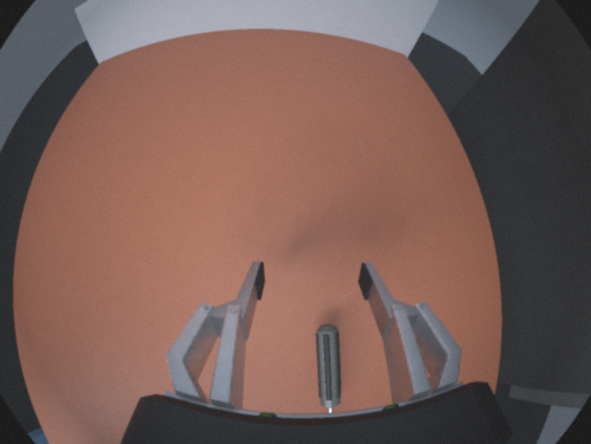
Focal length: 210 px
- What's the fingertip-to-target distance if the target is the surface at (466, 257) (millimeters)? No need to be exact. Number only.
= 185
- What's the fingertip-to-target distance if the target is the screwdriver (millimeters)? No need to be exact. Number only.
= 67
- What's the fingertip-to-target distance if the target is the surface at (219, 209) (millimeters)? No need to be exact. Number only.
= 88
- What's the fingertip-to-target distance if the target is the surface at (103, 127) (millimeters)? No need to be exact. Number only.
= 302
